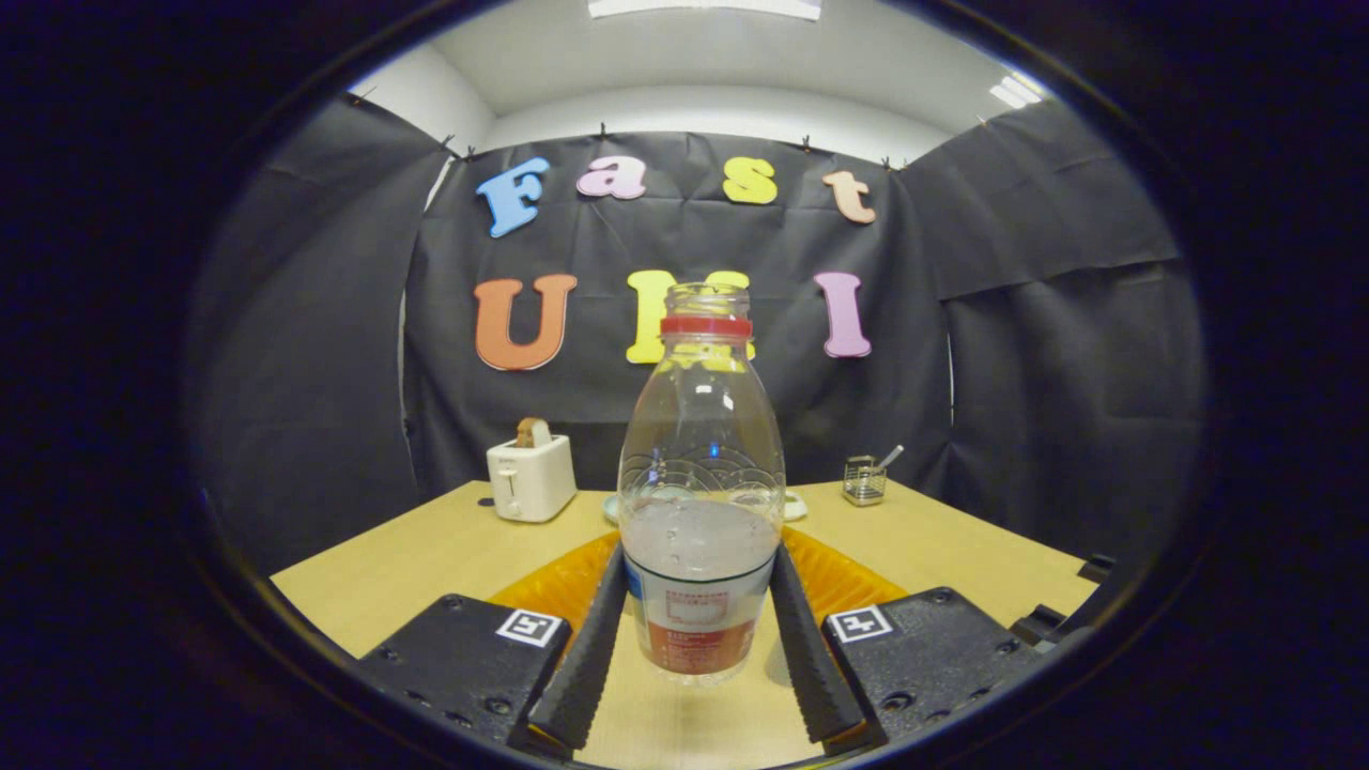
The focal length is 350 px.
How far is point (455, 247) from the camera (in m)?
0.848
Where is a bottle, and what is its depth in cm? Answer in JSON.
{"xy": [701, 463], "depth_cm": 10.1}
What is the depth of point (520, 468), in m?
0.587
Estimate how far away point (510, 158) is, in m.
0.908
